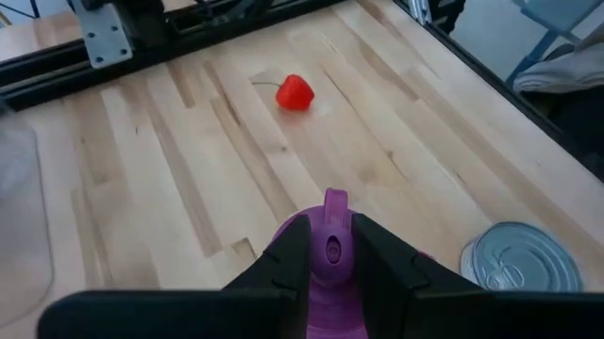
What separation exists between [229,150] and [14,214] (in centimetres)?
22.1

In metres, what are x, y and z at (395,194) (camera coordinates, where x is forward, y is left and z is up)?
(0.320, -0.095, -0.023)

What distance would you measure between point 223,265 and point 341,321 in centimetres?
20.6

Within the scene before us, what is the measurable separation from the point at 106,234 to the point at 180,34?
275mm

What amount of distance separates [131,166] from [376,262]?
0.333m

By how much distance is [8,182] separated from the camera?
12.63 inches

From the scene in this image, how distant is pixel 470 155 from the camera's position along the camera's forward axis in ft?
1.130

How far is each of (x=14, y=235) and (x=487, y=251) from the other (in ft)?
1.445

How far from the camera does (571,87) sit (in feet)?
1.968

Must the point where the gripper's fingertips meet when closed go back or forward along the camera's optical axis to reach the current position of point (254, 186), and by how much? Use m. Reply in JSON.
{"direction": "forward", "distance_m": 0.213}

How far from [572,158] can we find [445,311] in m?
0.410

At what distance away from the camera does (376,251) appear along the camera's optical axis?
76 millimetres

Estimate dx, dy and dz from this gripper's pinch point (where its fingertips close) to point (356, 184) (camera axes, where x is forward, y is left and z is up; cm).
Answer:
(21.6, -4.5, 0.7)

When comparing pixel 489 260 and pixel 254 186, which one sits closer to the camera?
pixel 489 260

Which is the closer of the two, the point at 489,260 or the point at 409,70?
the point at 489,260

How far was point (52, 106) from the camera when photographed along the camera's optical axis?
37.4cm

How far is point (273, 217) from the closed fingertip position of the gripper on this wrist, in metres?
0.203

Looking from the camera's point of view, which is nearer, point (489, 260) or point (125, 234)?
point (489, 260)

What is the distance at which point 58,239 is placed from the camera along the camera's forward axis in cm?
29.3

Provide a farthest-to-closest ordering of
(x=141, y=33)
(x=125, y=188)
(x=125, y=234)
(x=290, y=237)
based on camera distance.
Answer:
(x=141, y=33)
(x=125, y=188)
(x=125, y=234)
(x=290, y=237)

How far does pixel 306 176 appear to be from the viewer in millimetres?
330

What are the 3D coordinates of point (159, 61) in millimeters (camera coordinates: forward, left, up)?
(410, 197, 150)

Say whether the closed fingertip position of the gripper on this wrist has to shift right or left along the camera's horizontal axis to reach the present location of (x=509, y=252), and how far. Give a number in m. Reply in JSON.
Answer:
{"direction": "right", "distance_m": 0.167}

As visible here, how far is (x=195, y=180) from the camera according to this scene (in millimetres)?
326

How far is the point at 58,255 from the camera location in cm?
28.6

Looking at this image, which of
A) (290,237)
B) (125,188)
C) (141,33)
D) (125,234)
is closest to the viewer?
(290,237)

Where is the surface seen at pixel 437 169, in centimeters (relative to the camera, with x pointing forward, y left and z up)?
(33.5, -14.6, 0.3)
